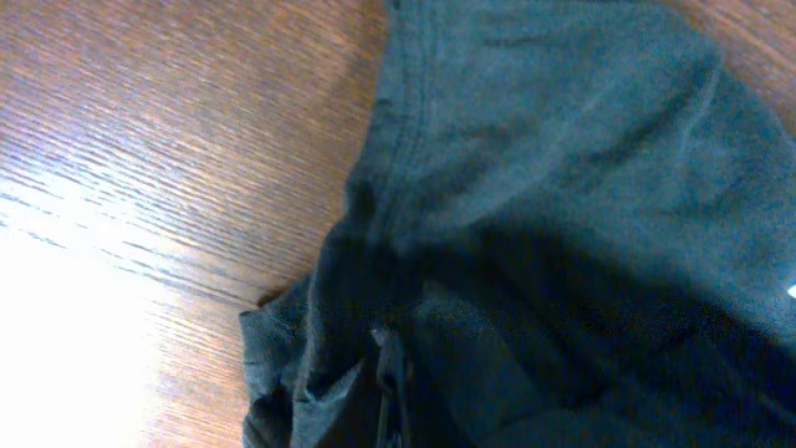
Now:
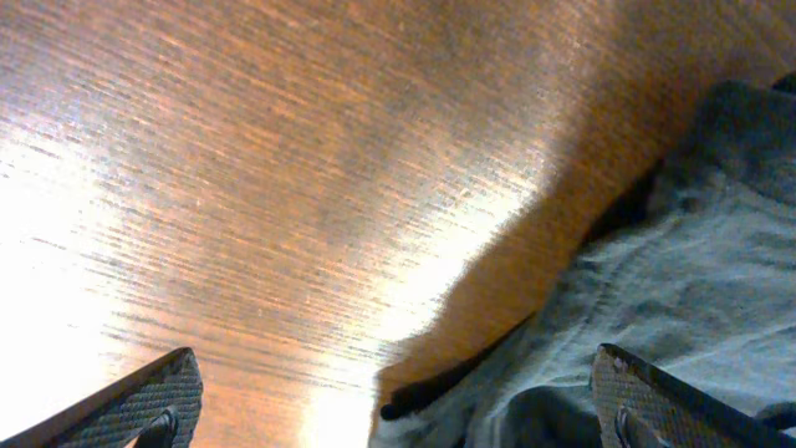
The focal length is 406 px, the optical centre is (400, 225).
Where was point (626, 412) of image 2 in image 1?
on the gripper
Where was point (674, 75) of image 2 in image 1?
out of view
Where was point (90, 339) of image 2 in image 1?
out of view
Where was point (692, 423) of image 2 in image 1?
on the gripper
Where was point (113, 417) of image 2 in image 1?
on the gripper
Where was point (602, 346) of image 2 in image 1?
on the gripper
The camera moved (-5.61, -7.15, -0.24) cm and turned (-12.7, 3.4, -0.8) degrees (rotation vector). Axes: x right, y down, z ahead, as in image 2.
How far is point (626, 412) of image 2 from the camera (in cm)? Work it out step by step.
Match in image 1: it moves with the camera, so can't triangulate
Estimated depth ≈ 8.2 cm
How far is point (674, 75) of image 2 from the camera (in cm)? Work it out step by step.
Match in image 1: out of view, so can't triangulate
Estimated depth ≈ 10.3 cm
